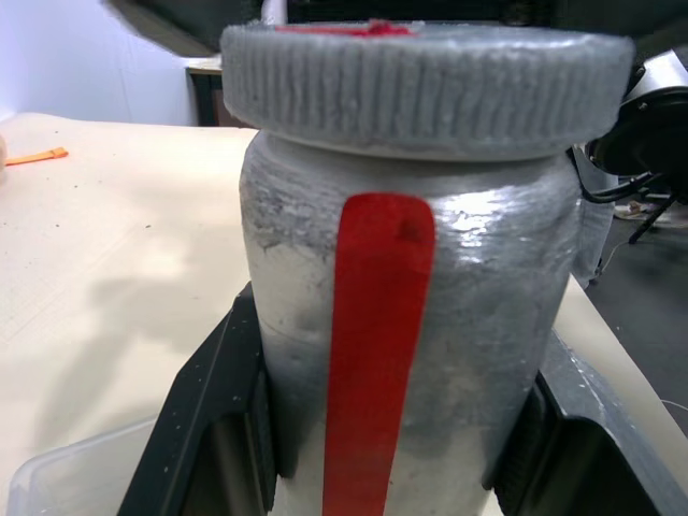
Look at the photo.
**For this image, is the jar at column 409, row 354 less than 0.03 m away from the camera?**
No

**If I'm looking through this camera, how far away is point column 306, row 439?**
Around 0.063 m

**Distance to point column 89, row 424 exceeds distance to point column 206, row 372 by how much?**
Around 0.162 m

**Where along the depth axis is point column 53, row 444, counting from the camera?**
Around 0.212 m

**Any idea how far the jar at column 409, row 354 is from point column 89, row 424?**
Around 0.235 m

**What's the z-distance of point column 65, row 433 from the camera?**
Around 0.218 m

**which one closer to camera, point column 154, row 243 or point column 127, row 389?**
Point column 127, row 389

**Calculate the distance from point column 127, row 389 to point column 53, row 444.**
Around 0.043 m

